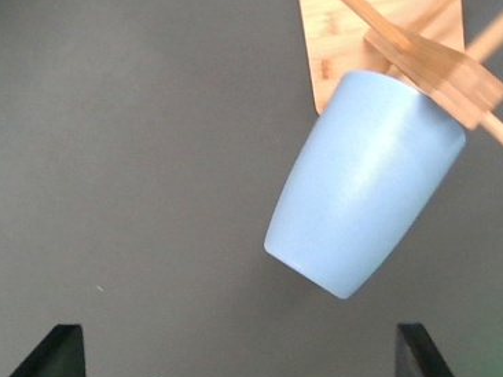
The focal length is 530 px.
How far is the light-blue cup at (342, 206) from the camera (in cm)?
26.0
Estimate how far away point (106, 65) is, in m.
0.590
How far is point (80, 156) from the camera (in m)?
0.625
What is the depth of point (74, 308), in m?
0.688
